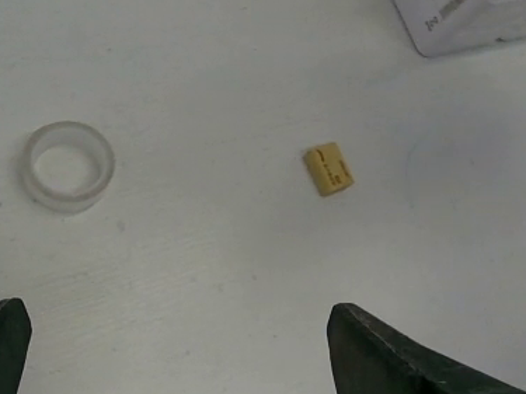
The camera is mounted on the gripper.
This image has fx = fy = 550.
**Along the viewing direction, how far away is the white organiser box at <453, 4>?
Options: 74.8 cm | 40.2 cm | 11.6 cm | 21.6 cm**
40.2 cm

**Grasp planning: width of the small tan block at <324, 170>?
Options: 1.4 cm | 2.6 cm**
2.6 cm

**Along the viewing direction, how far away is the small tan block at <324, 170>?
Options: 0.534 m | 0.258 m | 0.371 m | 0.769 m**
0.371 m

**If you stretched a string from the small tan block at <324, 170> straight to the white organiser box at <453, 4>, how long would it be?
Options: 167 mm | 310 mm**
167 mm

